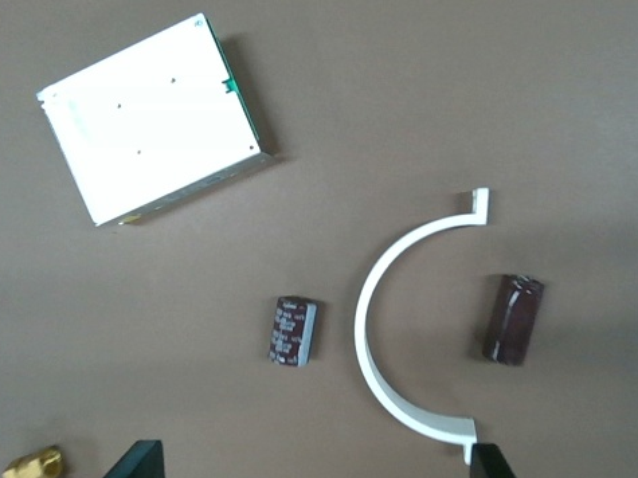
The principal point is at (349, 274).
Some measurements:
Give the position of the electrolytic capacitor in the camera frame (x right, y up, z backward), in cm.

-4.1, -4.0, -37.3

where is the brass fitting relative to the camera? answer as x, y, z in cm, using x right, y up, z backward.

-25.0, -15.9, -41.0

